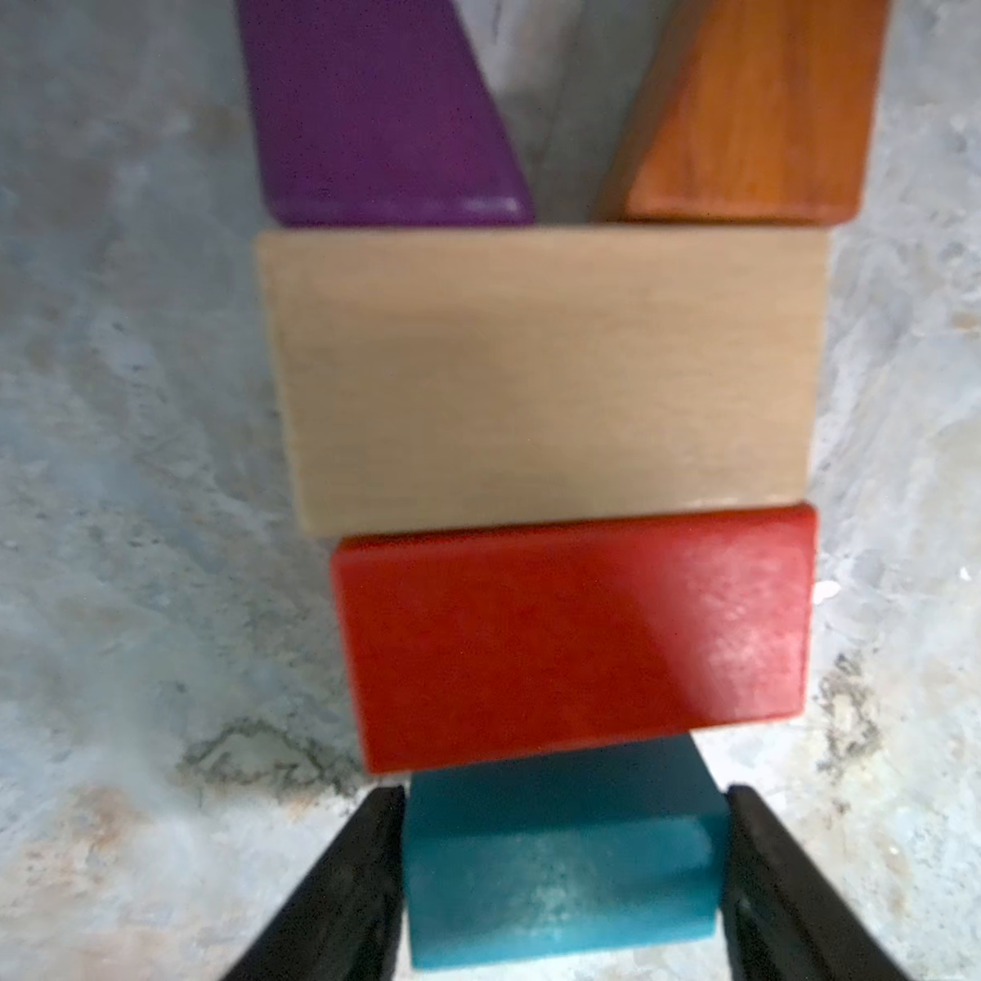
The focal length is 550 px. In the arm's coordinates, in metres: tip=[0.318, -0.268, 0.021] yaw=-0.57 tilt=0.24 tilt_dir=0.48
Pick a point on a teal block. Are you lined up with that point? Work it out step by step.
Teal block: at (553, 866)
Going straight down, the gripper lands at: (557, 811)
Gap right in the image ≈ -0.003 m
Gap up in the image ≈ 0.007 m (as if seen from straight overhead; perspective puts the point's pixel below the landing spot)
Image right, in the arm's axes = (cos(yaw), sin(yaw)) = (cos(-0.57), sin(-0.57)) = (0.842, -0.540)
Image up, in the arm's axes = (-sin(yaw), cos(yaw)) = (0.540, 0.842)
Move = gap right · image right + gap up · image up = -0.003 · (0.842, -0.540) + 0.007 · (0.540, 0.842) = (0.001, 0.008) m
Target = tip + move = (0.318, -0.268) + (0.001, 0.008) = (0.319, -0.260) m
Length of the move = √(0.001² + 0.008²) = 0.008 m
Lined up (within 0.02 m)? 0.008 < 0.02, so yes
